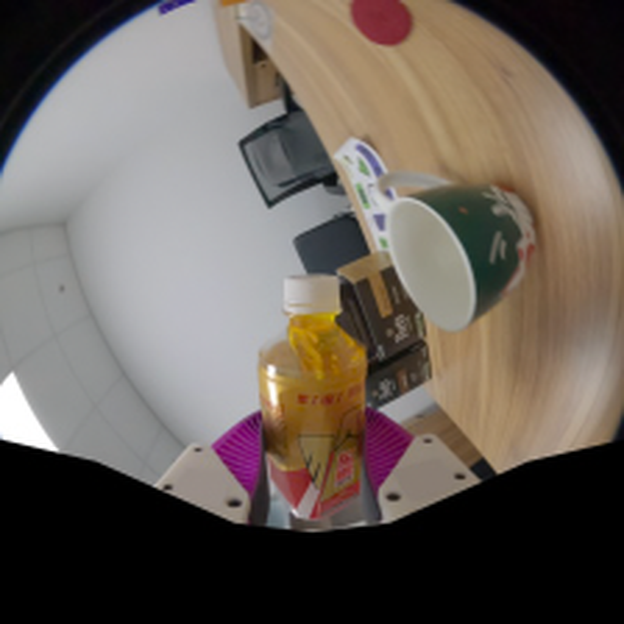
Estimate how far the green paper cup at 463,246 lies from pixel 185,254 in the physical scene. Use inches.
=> 62.0 in
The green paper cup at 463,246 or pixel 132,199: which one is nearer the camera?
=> the green paper cup at 463,246
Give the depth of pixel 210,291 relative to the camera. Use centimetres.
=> 145.3 cm
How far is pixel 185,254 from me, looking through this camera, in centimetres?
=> 135.9 cm
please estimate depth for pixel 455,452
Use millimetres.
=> 1522 mm
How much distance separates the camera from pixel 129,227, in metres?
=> 1.211 m
